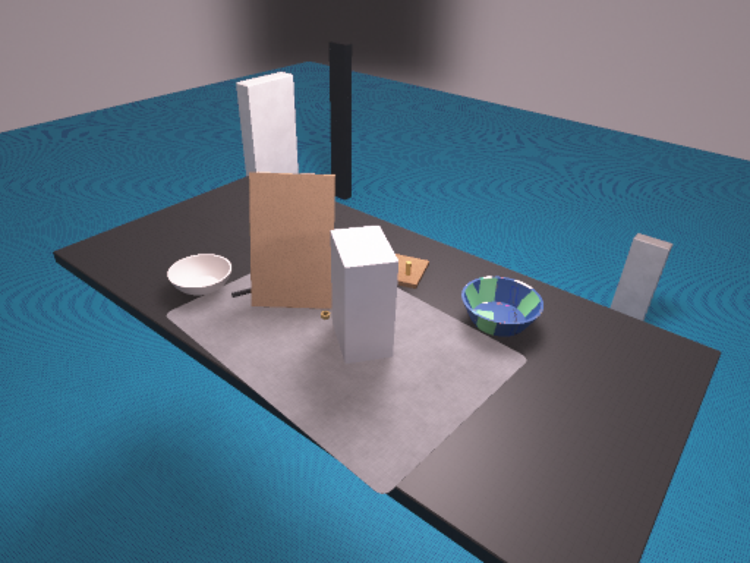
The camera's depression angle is 34 deg.
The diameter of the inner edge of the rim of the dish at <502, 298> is 13.4 centimeters.
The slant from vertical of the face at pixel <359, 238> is 90 deg.
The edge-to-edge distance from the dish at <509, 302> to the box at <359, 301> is 14.5 centimeters.
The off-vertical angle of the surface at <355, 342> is 0 deg.
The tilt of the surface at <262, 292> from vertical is 22 deg.
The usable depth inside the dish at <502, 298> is 4.1 centimeters.
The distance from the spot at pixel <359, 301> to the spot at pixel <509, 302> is 34.4 centimeters.
